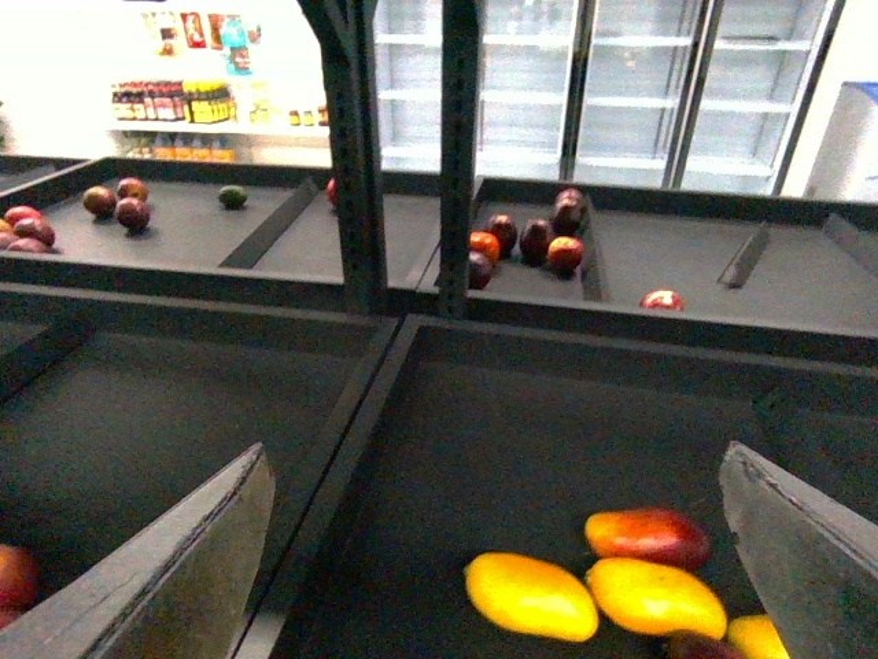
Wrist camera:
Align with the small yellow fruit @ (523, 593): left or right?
Right.
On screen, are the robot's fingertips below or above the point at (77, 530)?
Above.
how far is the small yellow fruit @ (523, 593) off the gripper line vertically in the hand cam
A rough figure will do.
0.37m down.
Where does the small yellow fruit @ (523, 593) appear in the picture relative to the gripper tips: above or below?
Below.
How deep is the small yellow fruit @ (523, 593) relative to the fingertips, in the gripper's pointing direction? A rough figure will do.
0.23m.
